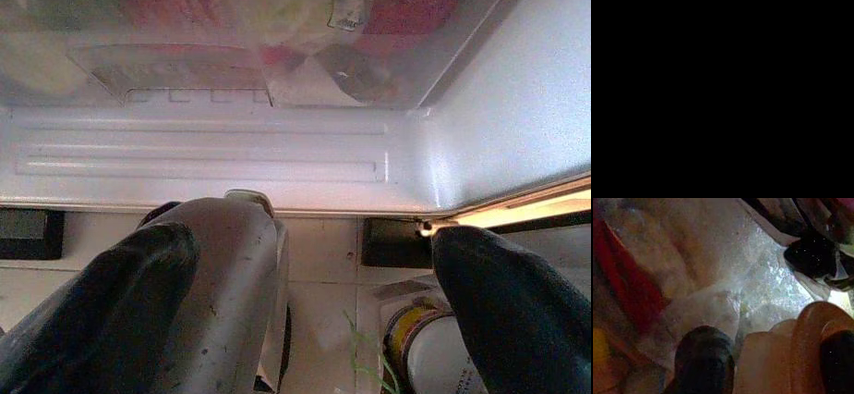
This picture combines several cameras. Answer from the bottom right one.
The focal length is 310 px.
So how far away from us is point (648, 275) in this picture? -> 31.6 cm.
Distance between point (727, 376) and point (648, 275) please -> 25.0 cm.
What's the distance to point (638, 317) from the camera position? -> 31.7 cm.
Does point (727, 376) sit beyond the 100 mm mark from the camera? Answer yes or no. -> No.
